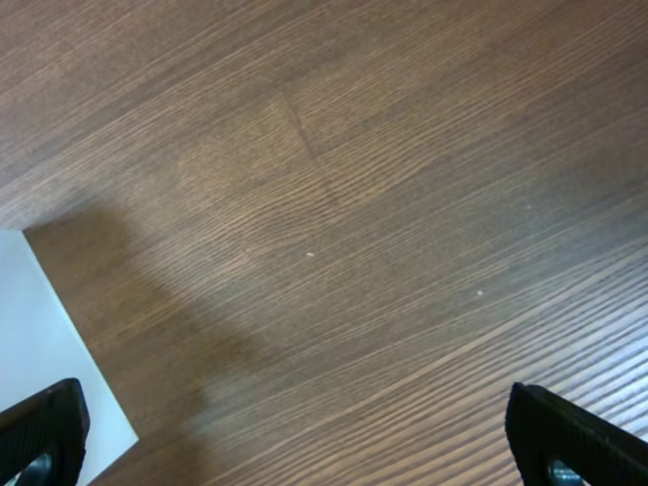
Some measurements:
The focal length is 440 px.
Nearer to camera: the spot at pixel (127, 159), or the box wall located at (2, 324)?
The box wall located at (2, 324)
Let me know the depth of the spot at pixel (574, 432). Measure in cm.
About 7.6 centimetres
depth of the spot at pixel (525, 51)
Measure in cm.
About 31.1 centimetres
